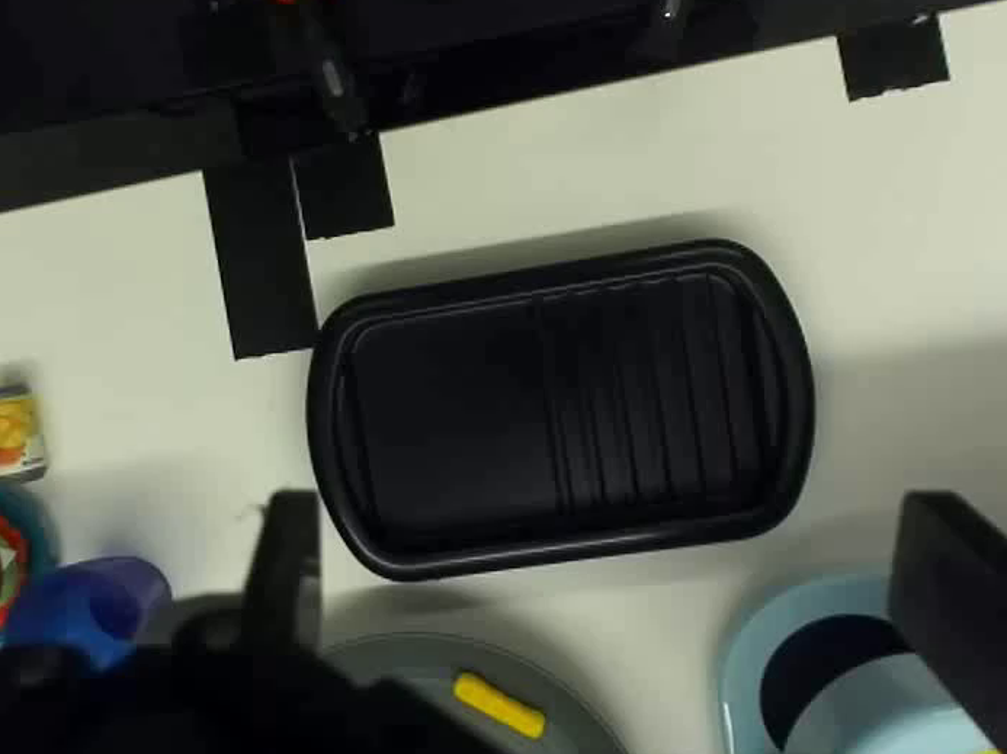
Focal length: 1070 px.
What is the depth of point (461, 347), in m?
0.575
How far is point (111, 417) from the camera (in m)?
0.613
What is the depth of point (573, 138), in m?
0.562
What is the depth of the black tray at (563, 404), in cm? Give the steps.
Physical size ≈ 26.1 cm
Opposite edges: (311, 448), (809, 377)
Size in the image = √((809 - 311)² + (448 - 377)²) = 503 px
Distance from the camera = focal length × physical size / size in the image = 1070 × 26.1 / 503 = 55.5 cm
